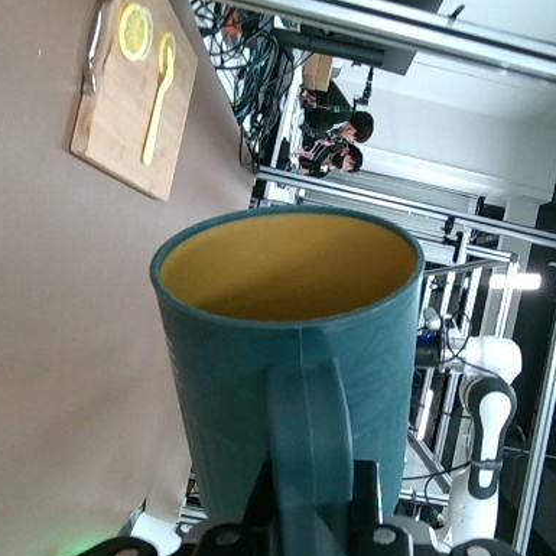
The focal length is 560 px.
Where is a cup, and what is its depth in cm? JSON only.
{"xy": [289, 303], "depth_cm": 20.7}
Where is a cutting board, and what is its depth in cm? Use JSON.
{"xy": [113, 116], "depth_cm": 62.6}
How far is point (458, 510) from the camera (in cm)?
134.9
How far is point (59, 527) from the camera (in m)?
0.781
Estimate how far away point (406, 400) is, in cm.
17.4
